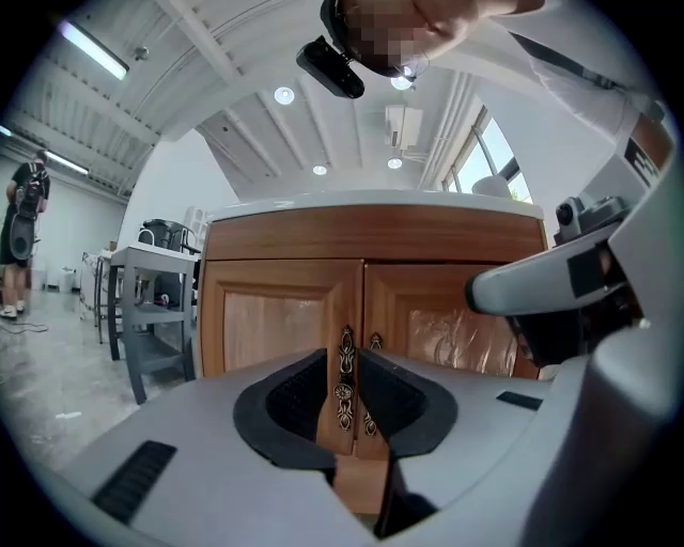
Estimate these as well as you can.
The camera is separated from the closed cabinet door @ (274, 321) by 22.4 cm.
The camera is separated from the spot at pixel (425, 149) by 494.0 cm.
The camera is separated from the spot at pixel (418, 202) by 20.4 cm.
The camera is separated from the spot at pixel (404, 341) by 18.8 cm.
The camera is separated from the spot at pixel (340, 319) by 20.7 cm.
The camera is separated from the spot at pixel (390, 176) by 672.0 cm.
